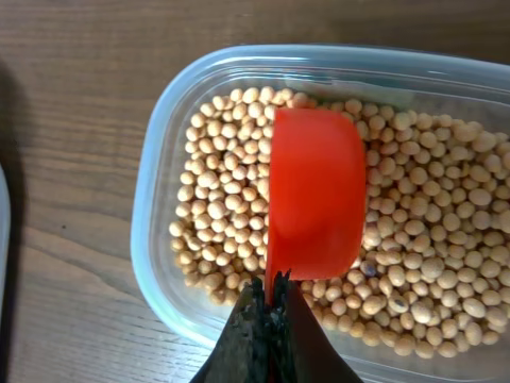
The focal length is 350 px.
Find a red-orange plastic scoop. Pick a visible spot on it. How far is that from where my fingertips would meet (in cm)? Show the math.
Where the fingertips would meet: at (259, 316), depth ≈ 9.5 cm
Red-orange plastic scoop: at (317, 217), depth ≈ 10.4 cm
Forward = object depth - fingertip depth = 10.4 - 9.5 = 0.9 cm
Right of the fingertips ≈ 1.7 cm
Down from the fingertips ≈ -2.6 cm
Distance = √(forward² + right² + down²) = √(0.9² + 1.7² + (-2.6)²) = 3.2 cm
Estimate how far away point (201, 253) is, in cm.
14.9
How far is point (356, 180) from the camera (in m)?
0.109
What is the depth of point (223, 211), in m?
0.146
